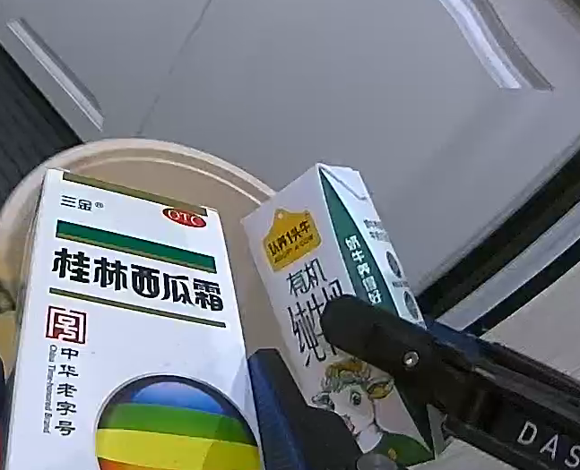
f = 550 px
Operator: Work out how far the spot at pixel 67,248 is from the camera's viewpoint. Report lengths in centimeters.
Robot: Approximately 11.1 cm
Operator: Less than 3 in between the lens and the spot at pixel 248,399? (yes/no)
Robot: No
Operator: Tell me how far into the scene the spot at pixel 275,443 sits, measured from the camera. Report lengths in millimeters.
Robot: Approximately 99 mm
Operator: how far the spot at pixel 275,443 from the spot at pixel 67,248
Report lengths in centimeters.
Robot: Approximately 6.0 cm
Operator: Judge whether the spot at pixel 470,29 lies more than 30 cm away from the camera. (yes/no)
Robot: Yes
